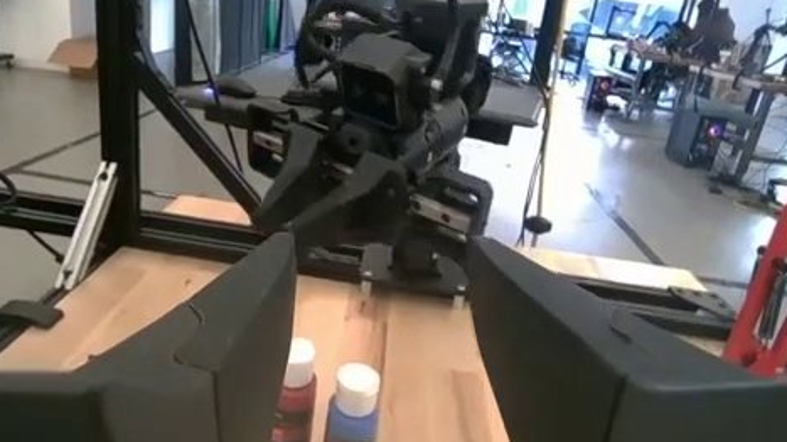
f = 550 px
The separation between the fingertips and the blue bottle at column 354, row 400 measures 25.5 centimetres.
In the left-right direction, the dark red bottle at column 292, row 434 is displaced from the claw by 4.2 centimetres left.
The fingertips would come level with the dark red bottle at column 292, row 434 after a forward move of 19.4 centimetres.
Judging by the wrist camera, the tool tip reaches alignment with the dark red bottle at column 292, row 434 by moving down.
